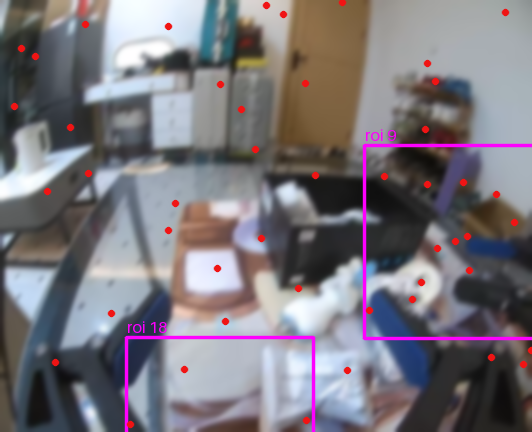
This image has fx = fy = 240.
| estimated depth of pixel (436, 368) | 4.6 centimetres |
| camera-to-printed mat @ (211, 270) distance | 23.7 centimetres |
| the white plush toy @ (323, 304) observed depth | 18.4 centimetres |
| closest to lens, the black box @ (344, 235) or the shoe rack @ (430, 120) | the black box |
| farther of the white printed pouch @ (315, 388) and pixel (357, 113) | pixel (357, 113) |
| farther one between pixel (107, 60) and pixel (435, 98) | pixel (107, 60) |
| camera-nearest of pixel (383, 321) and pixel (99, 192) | pixel (383, 321) |
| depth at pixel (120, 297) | 19.1 centimetres |
